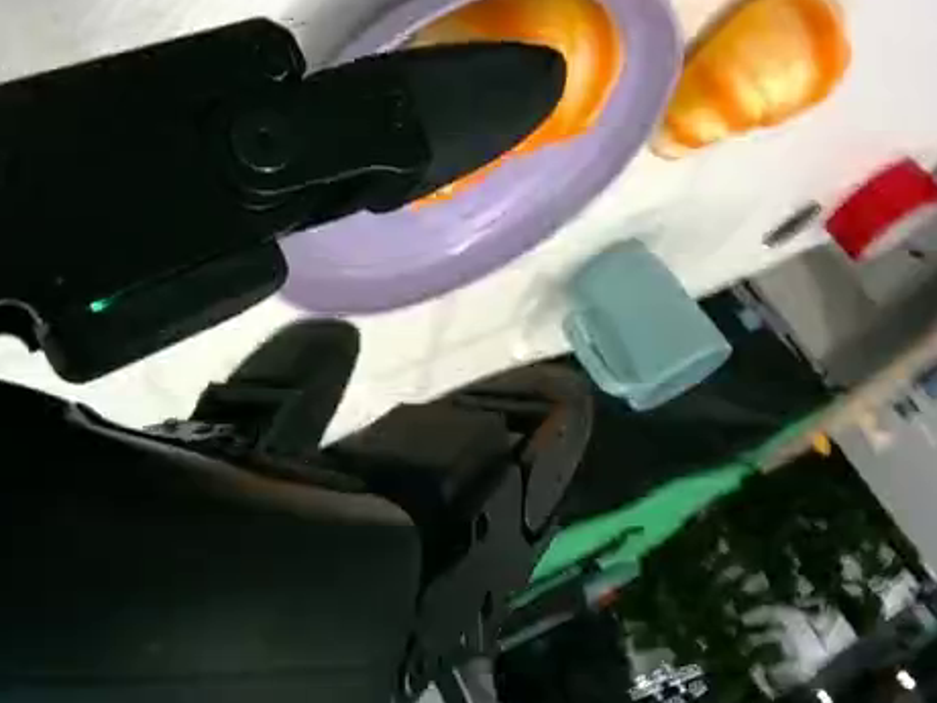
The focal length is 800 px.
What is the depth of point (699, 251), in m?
0.638
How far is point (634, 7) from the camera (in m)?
0.296
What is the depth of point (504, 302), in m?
0.525
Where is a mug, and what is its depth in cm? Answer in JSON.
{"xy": [646, 345], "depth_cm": 51.8}
